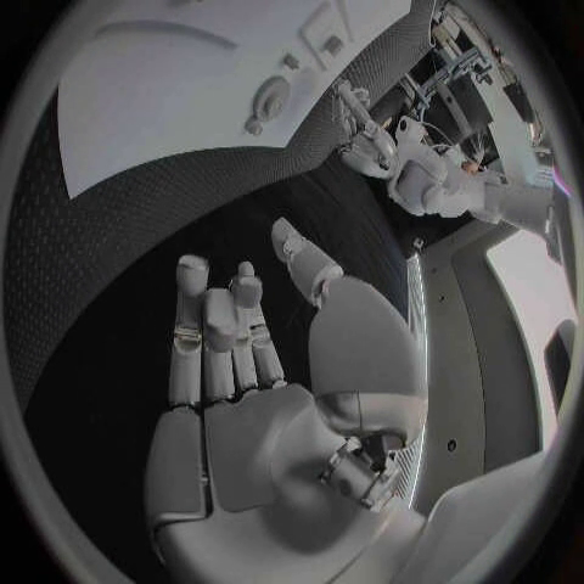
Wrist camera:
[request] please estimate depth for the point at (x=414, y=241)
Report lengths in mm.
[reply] 2382 mm
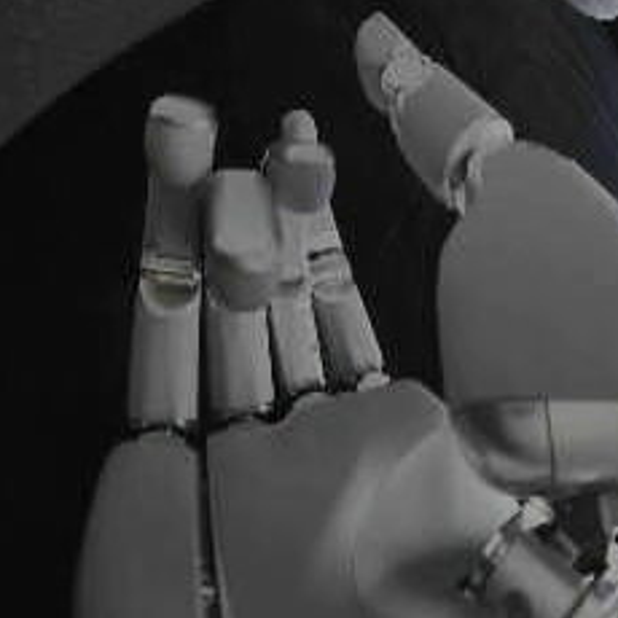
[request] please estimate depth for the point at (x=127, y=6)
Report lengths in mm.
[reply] 216 mm
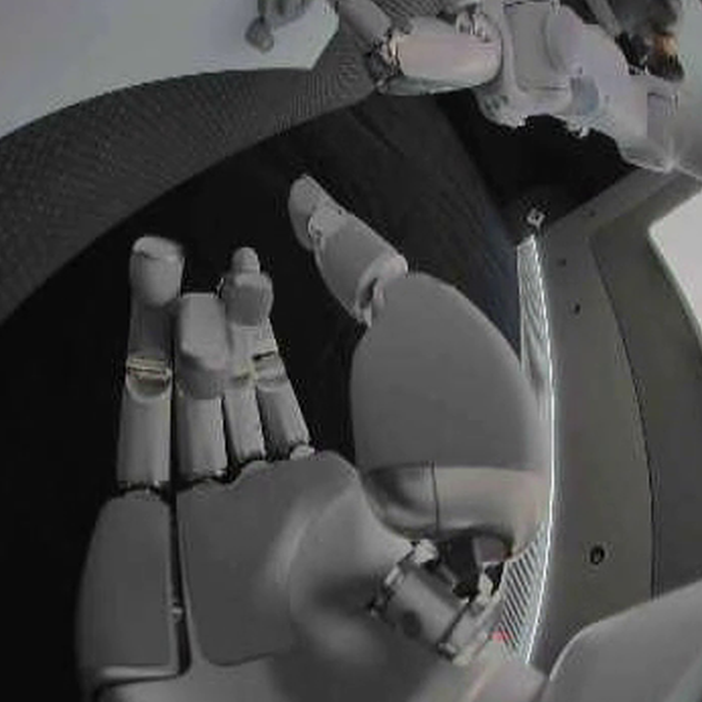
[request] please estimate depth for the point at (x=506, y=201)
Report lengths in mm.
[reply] 2551 mm
